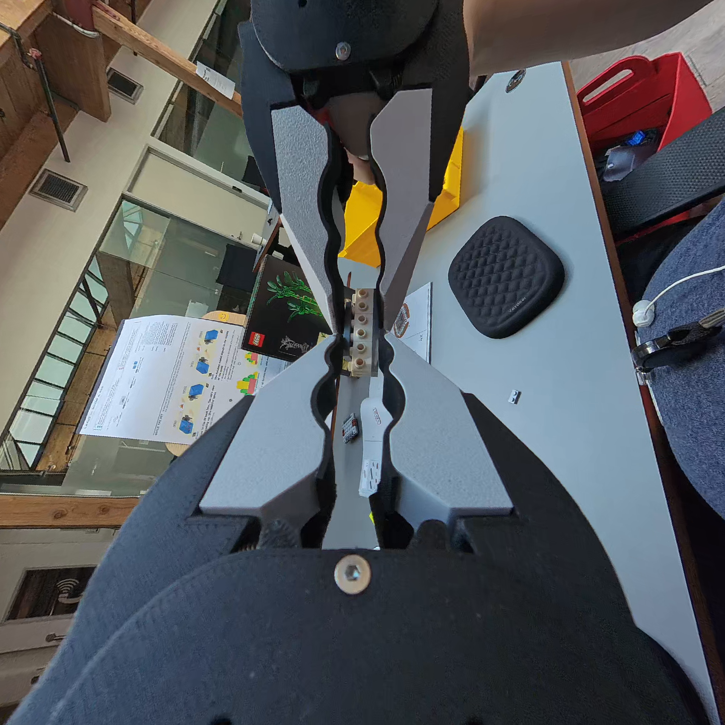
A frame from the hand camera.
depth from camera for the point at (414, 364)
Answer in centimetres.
~10.9cm
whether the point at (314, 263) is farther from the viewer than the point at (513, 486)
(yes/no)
yes
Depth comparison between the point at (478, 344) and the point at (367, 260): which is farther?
the point at (367, 260)
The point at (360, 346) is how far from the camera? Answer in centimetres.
~15.0cm
